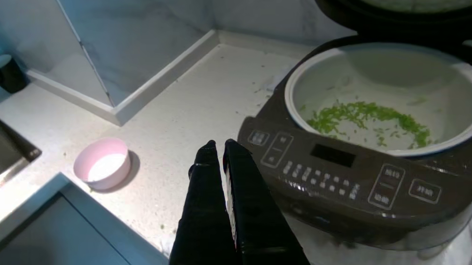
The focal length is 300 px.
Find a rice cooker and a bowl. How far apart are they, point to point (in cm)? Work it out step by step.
Rice cooker: at (370, 135), depth ≈ 47.2 cm
Bowl: at (103, 162), depth ≈ 66.6 cm
Gap across the image ≈ 48.3 cm
Depth gap = 66.6 - 47.2 = 19.4 cm
Straight-line distance = √(gap across the image² + depth gap²) = √(48.3² + 19.4²) = 52.1 cm
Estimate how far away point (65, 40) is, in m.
0.628
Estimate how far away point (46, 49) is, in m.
0.746
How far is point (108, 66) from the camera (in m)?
0.670
